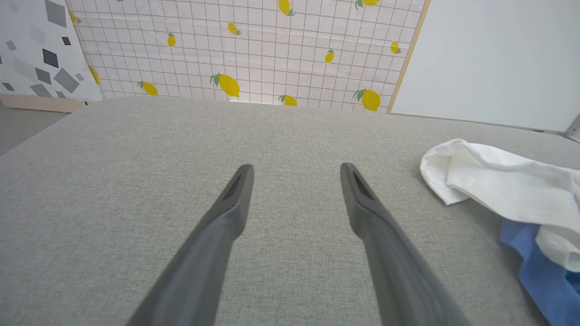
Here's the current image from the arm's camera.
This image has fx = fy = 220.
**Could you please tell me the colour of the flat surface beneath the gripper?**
Grey

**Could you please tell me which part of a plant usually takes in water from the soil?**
The roots

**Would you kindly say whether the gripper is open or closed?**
The gripper is open.

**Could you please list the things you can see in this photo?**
Gripper fingers, grey surface, white cloth, blue fabric, lemon-print panel, plain white panel, panel with grey diamond shapes

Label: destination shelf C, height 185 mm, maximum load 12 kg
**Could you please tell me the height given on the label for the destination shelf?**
185 mm

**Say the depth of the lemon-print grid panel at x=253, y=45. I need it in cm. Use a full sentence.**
The lemon-print grid panel at x=253, y=45 is at a depth of 82.1 centimeters.

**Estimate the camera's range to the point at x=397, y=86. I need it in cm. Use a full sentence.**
The point at x=397, y=86 has a depth from the camera of 89.3 centimeters.

